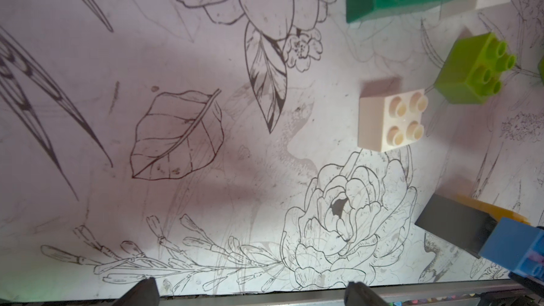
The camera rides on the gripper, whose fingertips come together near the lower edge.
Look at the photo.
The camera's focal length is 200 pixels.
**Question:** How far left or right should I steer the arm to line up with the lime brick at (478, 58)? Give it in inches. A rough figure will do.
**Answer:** 6 in right.

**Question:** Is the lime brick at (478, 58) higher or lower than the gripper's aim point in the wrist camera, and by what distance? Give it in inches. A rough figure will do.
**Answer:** 4 in up.

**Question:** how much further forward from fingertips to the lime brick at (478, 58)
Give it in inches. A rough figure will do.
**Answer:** 4 in.

